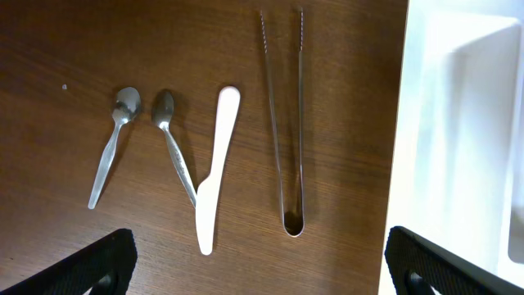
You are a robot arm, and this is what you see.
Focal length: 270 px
Prompt: distance from fingertips to the white knife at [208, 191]?
Response: roughly 0.190 m

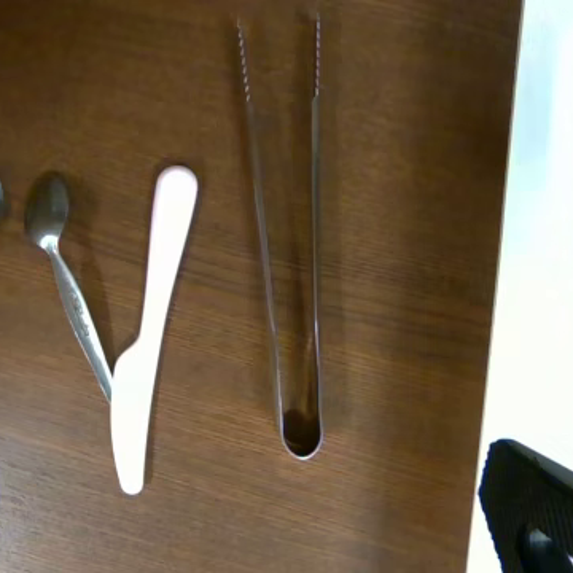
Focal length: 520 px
Prompt: distance from fingertips to the white plastic knife?
Response: roughly 0.190 m

